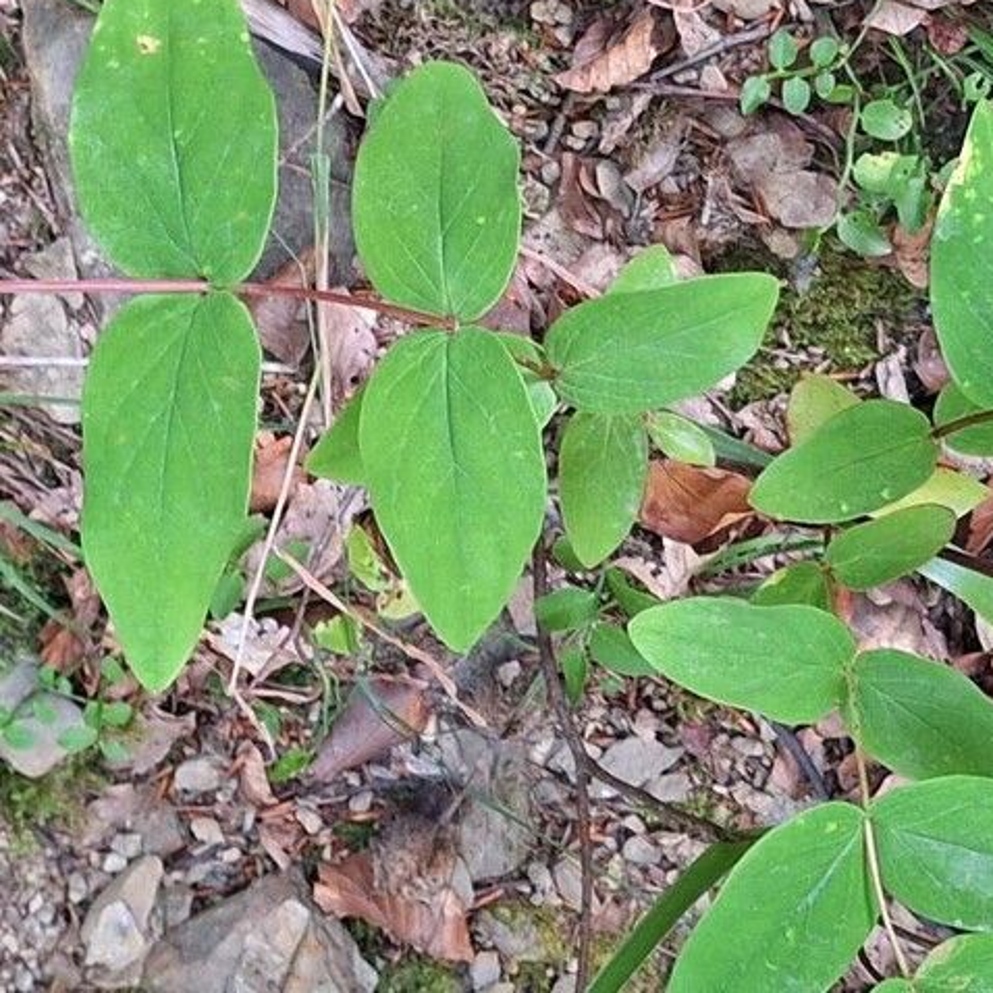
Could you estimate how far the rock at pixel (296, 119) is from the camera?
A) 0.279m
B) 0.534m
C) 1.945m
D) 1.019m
B)
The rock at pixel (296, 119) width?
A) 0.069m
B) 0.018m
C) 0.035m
A)
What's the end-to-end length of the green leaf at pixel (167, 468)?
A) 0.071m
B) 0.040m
A)
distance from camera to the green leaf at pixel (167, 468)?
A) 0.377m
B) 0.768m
A)
